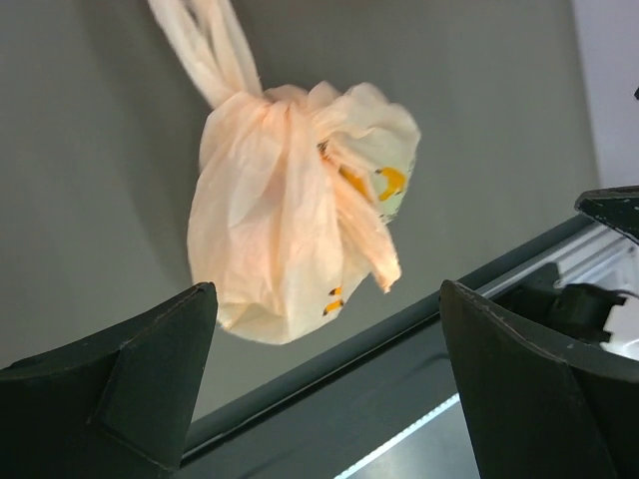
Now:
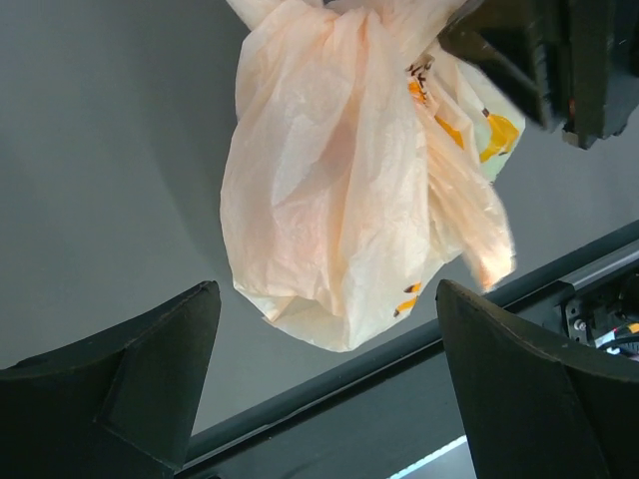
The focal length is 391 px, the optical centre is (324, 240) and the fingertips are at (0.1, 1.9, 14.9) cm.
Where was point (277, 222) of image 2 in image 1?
[232, 239]
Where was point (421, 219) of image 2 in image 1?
[334, 236]
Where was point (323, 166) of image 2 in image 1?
[264, 199]
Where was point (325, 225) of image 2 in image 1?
[267, 241]
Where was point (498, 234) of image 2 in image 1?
[385, 246]
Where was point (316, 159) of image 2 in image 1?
[259, 195]
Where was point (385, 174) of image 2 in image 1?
[306, 203]
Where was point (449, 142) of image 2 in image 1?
[349, 186]
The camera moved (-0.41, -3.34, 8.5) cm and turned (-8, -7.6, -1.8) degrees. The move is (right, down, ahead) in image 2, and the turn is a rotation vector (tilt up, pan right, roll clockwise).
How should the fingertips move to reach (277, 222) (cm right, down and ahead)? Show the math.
In image 1: (232, 239)
Lens distortion: small
Corrected for the turn = (232, 239) rotated by (8, 7.6, 1.8) degrees = (286, 183)
Disparity in y = 183 - 222 = -39 px
Pixels from centre = 183 - 240 = -57 px
Depth = (focal length * move down - pixels from centre * move ahead) / disparity = (391 * (-3.34) - (-57) * 8.5) / (-39) = (-1305.94 - (-484.5)) / (-39) = -821.44 / (-39) = 21.1 cm
Right of the camera = (x - centre x) * depth / focal length = (277 - 324) * 21.1 / 391 = -2.5 cm
Down from the camera = (y - centre y) * depth / focal length = (222 - 240) * 21.1 / 391 = -1.0 cm
From the fingertips = (right, down, depth) - fingertips = (-2.5, -1.0, 21.1) - (0.1, 1.9, 14.9) = (-2.6, -2.9, 6.2) cm
Between the fingers? no
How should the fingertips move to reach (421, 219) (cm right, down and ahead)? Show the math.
In image 1: (334, 236)
Lens distortion: small
Corrected for the turn = (334, 236) rotated by (8, 7.6, 1.8) degrees = (388, 182)
Disparity in y = 182 - 219 = -37 px
Pixels from centre = 182 - 240 = -58 px
Depth = (focal length * move down - pixels from centre * move ahead) / disparity = (391 * (-3.34) - (-58) * 8.5) / (-37) = (-1305.94 - (-493)) / (-37) = -812.94 / (-37) = 22.0 cm
Right of the camera = (x - centre x) * depth / focal length = (421 - 324) * 22.0 / 391 = 5.5 cm
Down from the camera = (y - centre y) * depth / focal length = (219 - 240) * 22.0 / 391 = -1.2 cm
From the fingertips = (right, down, depth) - fingertips = (5.5, -1.2, 22.0) - (0.1, 1.9, 14.9) = (5.4, -3.1, 7.1) cm
Between the fingers? no
